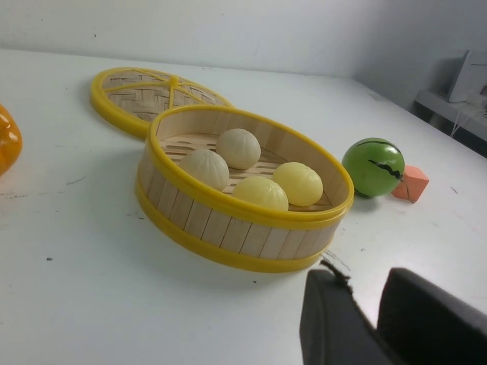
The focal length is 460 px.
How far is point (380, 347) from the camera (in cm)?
8.5
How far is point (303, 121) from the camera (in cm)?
81.4
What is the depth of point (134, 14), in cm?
79.8
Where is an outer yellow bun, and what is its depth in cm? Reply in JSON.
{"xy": [296, 176], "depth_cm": 48.4}
